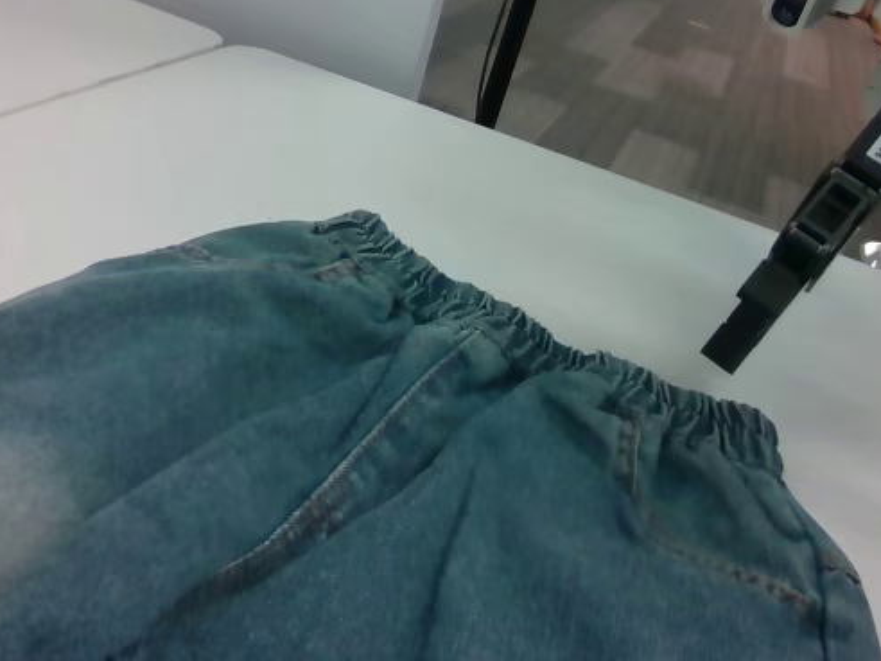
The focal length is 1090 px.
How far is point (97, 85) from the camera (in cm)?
69.1
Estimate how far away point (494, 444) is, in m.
0.393
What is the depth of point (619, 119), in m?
3.092
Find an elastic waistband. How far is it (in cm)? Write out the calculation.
Position in the image: (426, 291)
Edges: (316, 227), (781, 465)
Size in the image = sqrt((781 - 316)^2 + (465 - 227)^2) = 522 px
Real size ≈ 22.2 cm
Distance = focal length * real size / size in the image = 1090 * 22.2 / 522 = 46.4 cm
